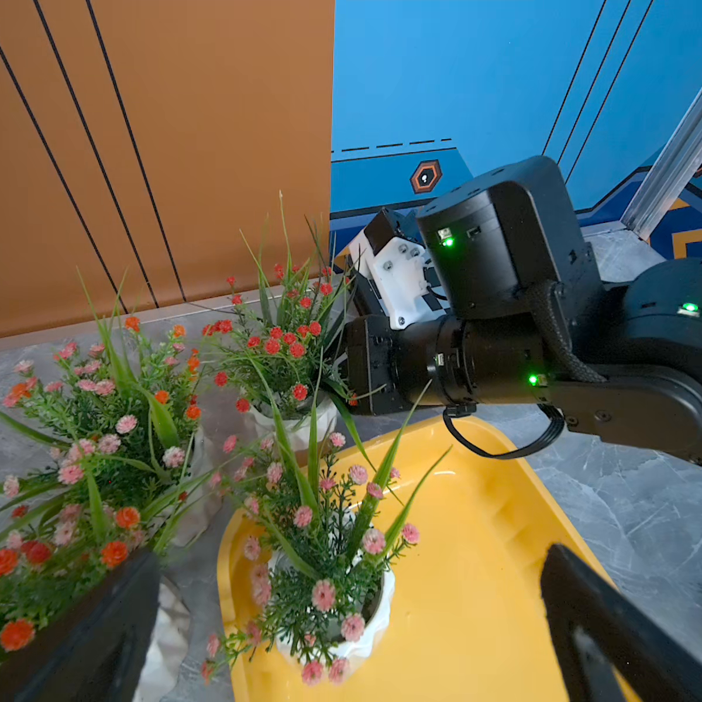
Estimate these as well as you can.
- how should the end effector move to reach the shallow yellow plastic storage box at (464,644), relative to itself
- right by 0.086 meters, down by 0.240 meters, forward by 0.109 meters
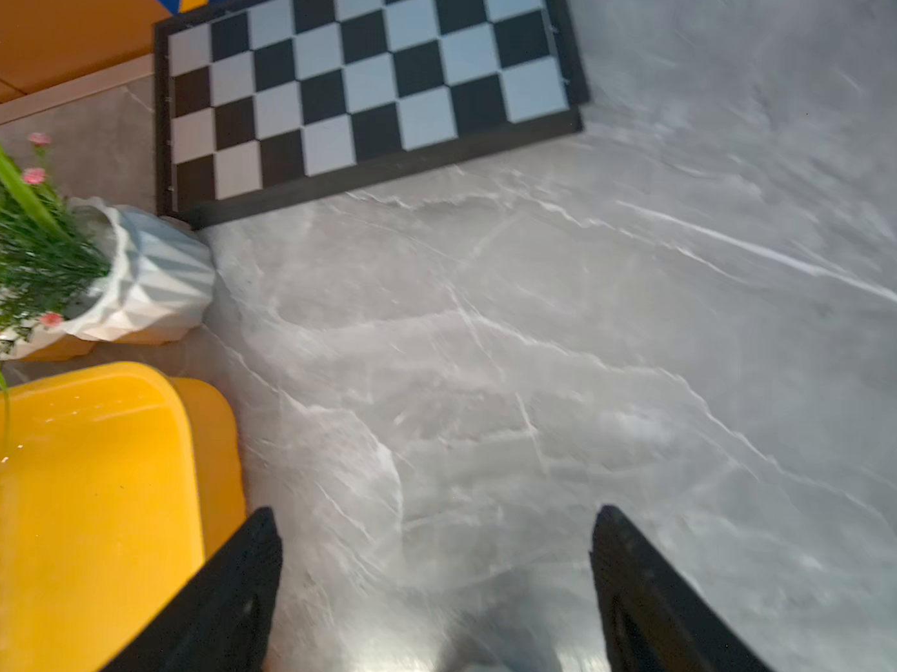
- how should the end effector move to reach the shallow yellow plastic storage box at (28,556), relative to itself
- left by 0.319 meters, down by 0.243 meters, forward by 0.149 meters
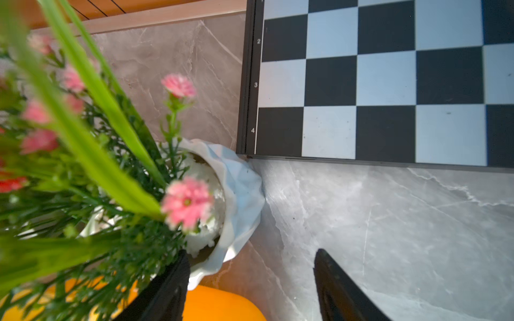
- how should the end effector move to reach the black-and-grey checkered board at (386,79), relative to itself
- right by 0.093 meters, up by 0.077 meters, forward by 0.073 meters
